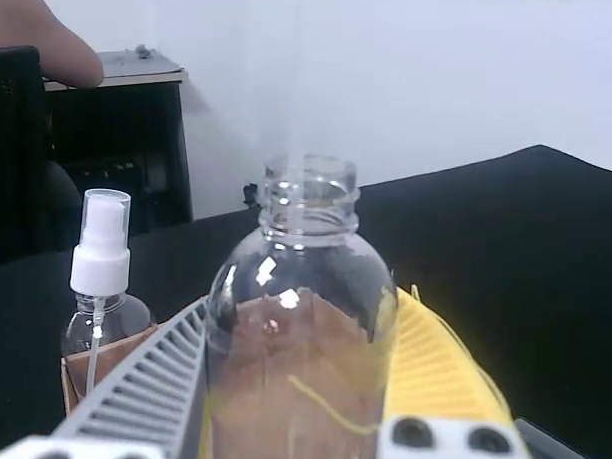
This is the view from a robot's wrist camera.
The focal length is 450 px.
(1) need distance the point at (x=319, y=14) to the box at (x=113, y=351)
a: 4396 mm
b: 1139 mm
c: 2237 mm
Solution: b
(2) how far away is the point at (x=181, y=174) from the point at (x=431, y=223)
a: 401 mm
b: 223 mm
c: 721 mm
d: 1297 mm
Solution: d
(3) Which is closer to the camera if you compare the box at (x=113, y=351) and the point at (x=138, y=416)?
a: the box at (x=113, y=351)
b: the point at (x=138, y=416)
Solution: b
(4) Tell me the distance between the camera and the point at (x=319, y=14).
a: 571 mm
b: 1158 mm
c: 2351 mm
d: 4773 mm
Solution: b
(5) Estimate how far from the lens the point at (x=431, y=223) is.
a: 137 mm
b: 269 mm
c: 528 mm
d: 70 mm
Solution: c
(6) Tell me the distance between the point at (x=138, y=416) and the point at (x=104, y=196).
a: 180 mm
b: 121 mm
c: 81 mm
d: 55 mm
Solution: b
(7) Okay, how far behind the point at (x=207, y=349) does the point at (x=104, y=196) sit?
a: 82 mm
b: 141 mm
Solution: a
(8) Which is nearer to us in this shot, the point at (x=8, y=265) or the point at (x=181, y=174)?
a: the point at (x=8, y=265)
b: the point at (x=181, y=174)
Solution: a
